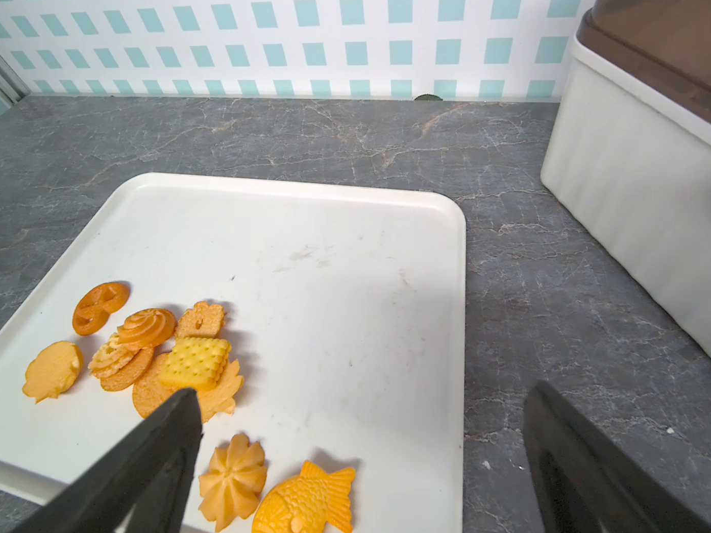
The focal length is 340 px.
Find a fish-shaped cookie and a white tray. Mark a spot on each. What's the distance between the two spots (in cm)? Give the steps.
Fish-shaped cookie: at (305, 502), depth: about 19.6 cm
White tray: at (332, 268), depth: about 30.8 cm
Difference in the image plane: about 11.0 cm
Depth difference = 30.8 - 19.6 = 11.2 cm
Straight-line distance = sqrt(difference in the image plane^2 + depth difference^2) = sqrt(11.0^2 + 11.2^2) = 15.7 cm
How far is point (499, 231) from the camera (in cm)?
31.5
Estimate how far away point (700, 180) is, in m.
0.19
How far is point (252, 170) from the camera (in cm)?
40.9
